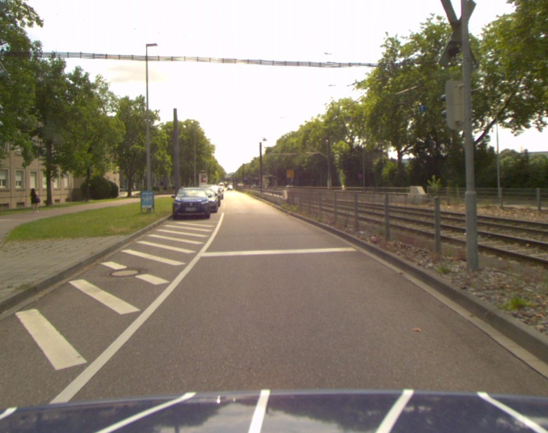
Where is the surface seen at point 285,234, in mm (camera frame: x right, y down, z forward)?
(341, 594, 14895)

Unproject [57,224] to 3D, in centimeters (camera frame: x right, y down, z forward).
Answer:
(-936, 31, 1813)

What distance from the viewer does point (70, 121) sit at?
37.5 metres

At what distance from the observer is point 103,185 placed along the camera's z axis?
56.9 m

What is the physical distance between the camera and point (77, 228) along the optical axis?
15.7m

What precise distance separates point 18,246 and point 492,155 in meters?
40.2

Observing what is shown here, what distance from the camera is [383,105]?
147 feet

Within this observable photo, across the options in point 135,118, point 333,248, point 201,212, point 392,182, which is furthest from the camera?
point 135,118

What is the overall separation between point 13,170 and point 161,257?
39.2 m

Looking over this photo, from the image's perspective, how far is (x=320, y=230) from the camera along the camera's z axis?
49.9 ft

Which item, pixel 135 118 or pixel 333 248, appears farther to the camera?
pixel 135 118

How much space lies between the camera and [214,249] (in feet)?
36.7

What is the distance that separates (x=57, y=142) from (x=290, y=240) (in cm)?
2787

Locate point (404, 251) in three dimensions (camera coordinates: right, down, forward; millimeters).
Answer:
(2857, 740, 9549)

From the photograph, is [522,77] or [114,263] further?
[522,77]

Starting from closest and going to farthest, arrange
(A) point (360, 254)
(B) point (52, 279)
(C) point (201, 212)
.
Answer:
1. (B) point (52, 279)
2. (A) point (360, 254)
3. (C) point (201, 212)

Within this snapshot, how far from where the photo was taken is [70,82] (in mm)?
36733

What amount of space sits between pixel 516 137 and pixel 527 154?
2.75 meters

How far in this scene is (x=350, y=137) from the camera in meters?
69.8

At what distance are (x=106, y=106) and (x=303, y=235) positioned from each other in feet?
136

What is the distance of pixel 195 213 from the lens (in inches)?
772

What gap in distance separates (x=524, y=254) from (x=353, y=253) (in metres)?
4.35

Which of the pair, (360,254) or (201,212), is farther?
(201,212)
